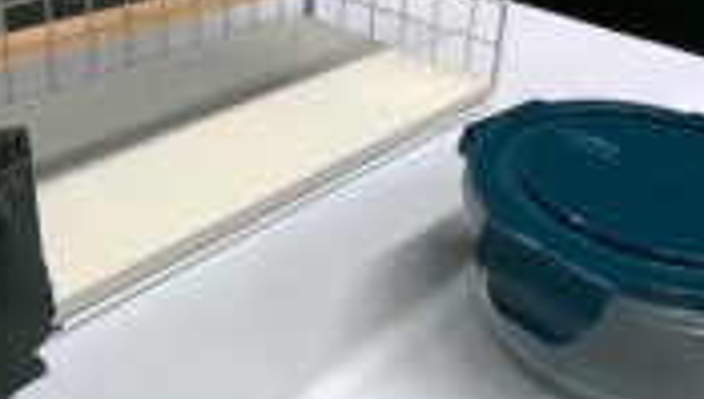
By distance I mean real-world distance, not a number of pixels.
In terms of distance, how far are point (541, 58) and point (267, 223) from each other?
29.9 centimetres

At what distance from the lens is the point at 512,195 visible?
30.8 cm

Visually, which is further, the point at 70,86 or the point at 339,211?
the point at 70,86

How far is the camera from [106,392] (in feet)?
0.998

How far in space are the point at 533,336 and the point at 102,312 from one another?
6.36 inches

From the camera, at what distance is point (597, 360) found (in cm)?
30.3

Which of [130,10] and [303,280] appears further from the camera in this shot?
[130,10]

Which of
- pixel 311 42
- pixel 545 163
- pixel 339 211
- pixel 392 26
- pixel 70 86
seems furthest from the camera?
pixel 392 26

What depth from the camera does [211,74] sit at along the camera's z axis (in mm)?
508

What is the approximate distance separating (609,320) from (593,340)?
1.1cm

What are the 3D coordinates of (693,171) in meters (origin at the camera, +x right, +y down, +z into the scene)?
(0.131, -0.011, 0.330)

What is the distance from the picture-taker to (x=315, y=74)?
0.521 m

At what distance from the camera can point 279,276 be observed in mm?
371

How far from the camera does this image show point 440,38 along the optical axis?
62.2 cm

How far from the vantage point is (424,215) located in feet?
1.379

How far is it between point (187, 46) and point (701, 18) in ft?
1.734

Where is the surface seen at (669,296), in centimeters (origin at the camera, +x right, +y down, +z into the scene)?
(9.7, 2.9, 26.5)

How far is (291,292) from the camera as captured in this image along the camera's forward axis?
360mm

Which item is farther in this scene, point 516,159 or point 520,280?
point 516,159

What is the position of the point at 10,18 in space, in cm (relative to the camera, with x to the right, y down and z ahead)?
(-21.2, -11.3, 54.0)

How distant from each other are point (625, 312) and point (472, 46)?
0.367 metres

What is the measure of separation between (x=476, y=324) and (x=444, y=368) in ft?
0.105

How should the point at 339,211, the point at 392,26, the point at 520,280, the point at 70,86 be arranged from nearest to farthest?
the point at 520,280, the point at 339,211, the point at 70,86, the point at 392,26
